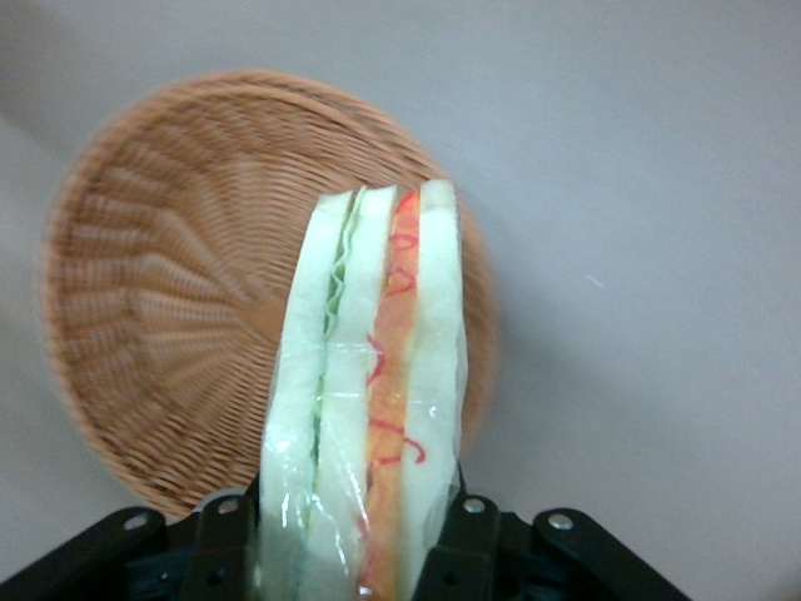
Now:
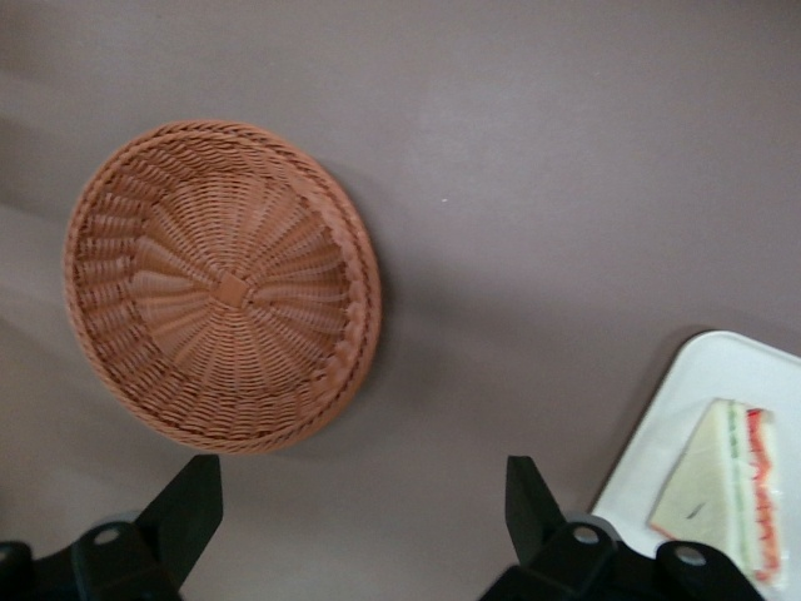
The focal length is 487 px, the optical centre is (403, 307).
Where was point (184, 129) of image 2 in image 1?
[279, 87]
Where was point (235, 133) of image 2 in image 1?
[349, 113]
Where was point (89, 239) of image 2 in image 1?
[99, 198]
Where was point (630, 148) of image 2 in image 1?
out of view
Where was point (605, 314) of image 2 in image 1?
[764, 497]
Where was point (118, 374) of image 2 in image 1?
[83, 387]
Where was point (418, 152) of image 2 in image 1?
[582, 209]
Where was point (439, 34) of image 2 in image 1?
[666, 58]
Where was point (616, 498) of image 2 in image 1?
out of view
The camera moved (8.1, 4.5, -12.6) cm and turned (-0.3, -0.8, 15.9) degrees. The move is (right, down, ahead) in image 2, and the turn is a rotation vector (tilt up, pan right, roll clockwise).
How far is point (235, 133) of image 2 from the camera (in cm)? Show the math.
Match in image 1: (349, 113)
Lens distortion: small
With the camera's turn undone = (349, 113) rotated by (0.3, 0.8, -15.9) degrees = (304, 132)
Disparity in x = 304 - 235 = 69 px
Pixels from centre = 304 - 403 = -99 px
Depth = (focal length · move right - pixels from centre · move ahead) / disparity = (487 · 8.1 - (-99) · (-12.6)) / 69 = (3944.7 - 1247.4) / 69 = 2697.3 / 69 = 39.1 cm
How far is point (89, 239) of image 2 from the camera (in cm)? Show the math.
Match in image 1: (99, 198)
Lens distortion: small
With the camera's turn undone = (99, 198) rotated by (0.3, 0.8, -15.9) degrees = (90, 282)
Disparity in y = 282 - 239 = 43 px
Pixels from centre = 282 - 307 = -25 px
Depth = (focal length · move down - pixels from centre · move ahead) / disparity = (487 · 4.5 - (-25) · (-12.6)) / 43 = (2191.5 - 315) / 43 = 1876.5 / 43 = 43.6 cm
